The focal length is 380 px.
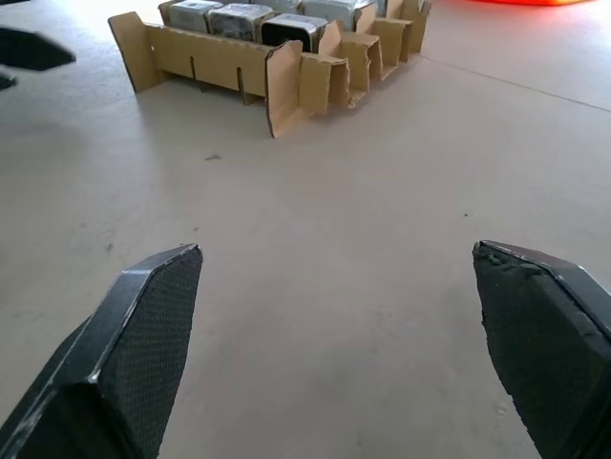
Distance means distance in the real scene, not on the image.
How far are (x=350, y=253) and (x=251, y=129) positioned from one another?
124mm

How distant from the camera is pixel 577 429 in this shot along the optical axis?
61 millimetres

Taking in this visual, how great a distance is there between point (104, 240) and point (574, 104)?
0.291 metres

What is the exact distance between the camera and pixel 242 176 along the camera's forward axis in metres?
0.204

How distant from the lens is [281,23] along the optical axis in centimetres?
22.6

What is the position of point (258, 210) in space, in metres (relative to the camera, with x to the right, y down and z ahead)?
(-0.020, -0.008, 0.182)

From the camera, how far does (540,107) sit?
247mm

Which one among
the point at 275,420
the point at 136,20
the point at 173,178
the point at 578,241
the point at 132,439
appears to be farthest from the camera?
the point at 136,20

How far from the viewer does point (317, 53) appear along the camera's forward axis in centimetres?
22.3

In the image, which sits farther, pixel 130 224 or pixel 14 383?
pixel 130 224

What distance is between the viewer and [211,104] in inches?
10.69

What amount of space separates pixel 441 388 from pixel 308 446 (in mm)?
41

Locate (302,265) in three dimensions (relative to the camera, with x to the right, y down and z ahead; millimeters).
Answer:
(1, 16, 154)

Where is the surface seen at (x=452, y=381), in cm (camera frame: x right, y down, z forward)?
(4.5, 4.5, 11.0)

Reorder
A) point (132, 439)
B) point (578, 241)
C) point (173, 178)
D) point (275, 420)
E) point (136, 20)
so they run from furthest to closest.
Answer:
point (136, 20)
point (173, 178)
point (578, 241)
point (275, 420)
point (132, 439)

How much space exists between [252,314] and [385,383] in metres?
0.050

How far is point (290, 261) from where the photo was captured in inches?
6.13

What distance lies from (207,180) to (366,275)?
103 mm

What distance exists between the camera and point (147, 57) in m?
0.272

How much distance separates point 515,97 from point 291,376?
0.813ft

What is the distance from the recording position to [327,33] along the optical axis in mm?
224

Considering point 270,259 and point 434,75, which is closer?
point 270,259

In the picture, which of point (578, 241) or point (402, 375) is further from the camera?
point (578, 241)
